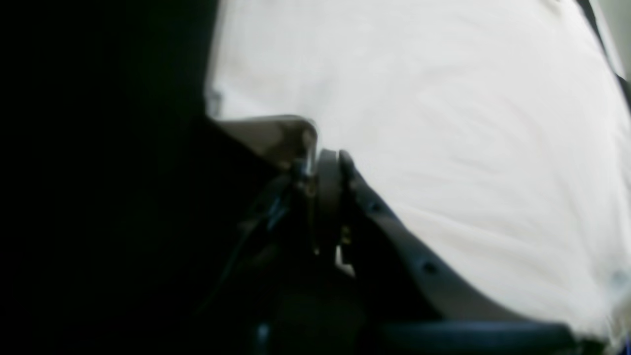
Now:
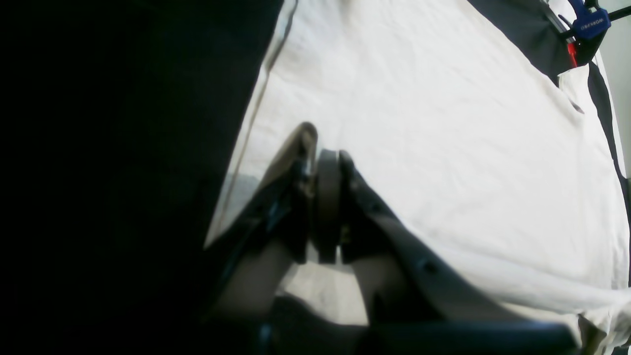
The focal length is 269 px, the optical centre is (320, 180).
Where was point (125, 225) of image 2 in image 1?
[153, 44]
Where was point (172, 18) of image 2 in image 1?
out of view
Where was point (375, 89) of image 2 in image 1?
out of view
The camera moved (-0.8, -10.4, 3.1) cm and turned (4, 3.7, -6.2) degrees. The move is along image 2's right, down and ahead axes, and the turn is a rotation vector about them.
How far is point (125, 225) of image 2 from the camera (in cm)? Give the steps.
Match in image 1: (153, 44)
Lens distortion: small
With the camera's turn undone = (153, 44) rotated by (-4, -3.7, 6.2) degrees = (149, 44)
Disparity in y = 44 - 225 = -181 px
Pixels from centre = 44 - 180 = -136 px
Depth = (focal length · move down - pixels from centre · move ahead) / disparity = (269 · (-10.4) - (-136) · 3.1) / (-181) = (-2797.6 - (-421.6)) / (-181) = -2376 / (-181) = 13.1 cm
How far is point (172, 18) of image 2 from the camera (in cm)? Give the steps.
Match in image 1: out of view, so can't triangulate
Estimated depth ≈ 15.2 cm
